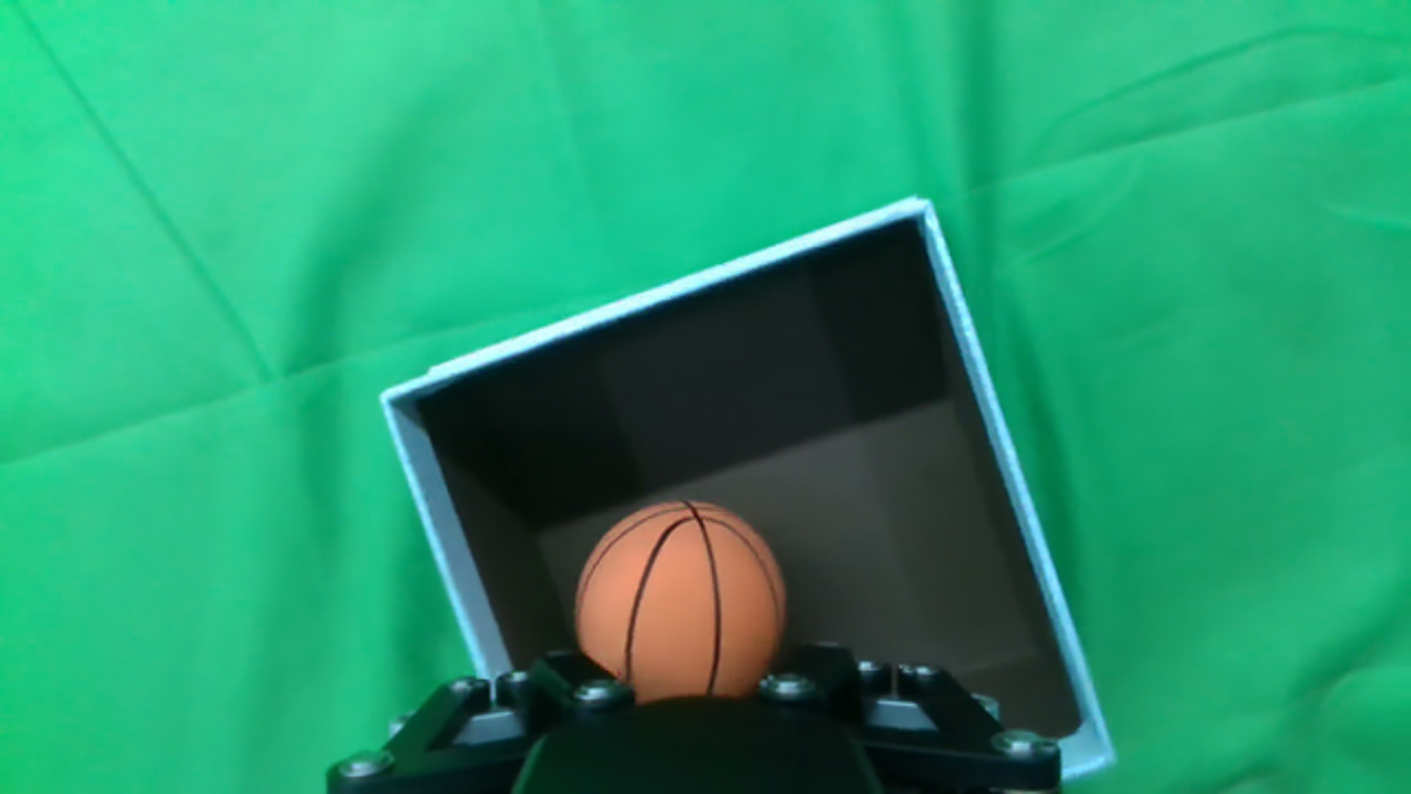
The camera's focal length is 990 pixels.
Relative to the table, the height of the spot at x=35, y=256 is 0.0 centimeters.
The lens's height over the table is 32.1 centimeters.
